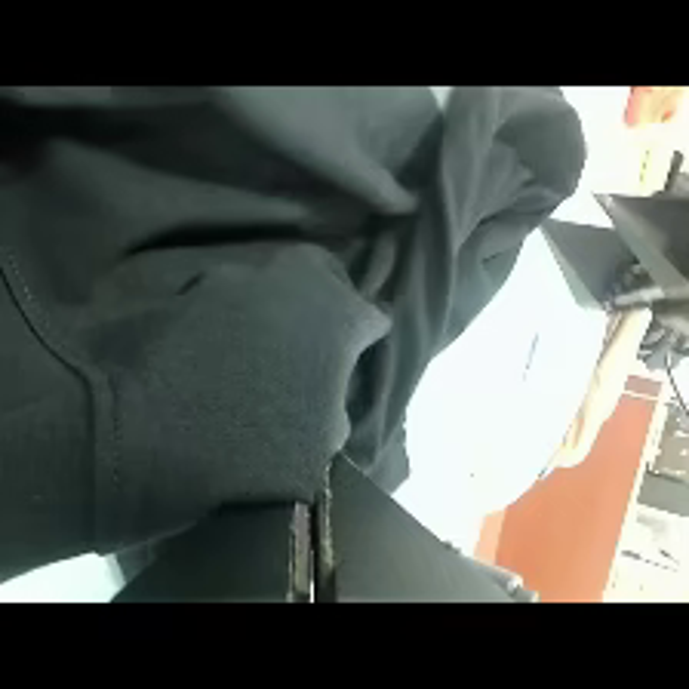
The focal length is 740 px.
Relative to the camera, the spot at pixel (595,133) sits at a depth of 80.6cm.
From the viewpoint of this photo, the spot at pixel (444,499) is 67.0cm away.
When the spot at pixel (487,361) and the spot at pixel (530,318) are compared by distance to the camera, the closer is the spot at pixel (487,361).
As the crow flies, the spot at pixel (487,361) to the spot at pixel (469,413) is 5.3cm.
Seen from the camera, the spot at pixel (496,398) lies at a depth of 74.1cm.
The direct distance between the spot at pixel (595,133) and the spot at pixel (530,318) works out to 22.0cm.
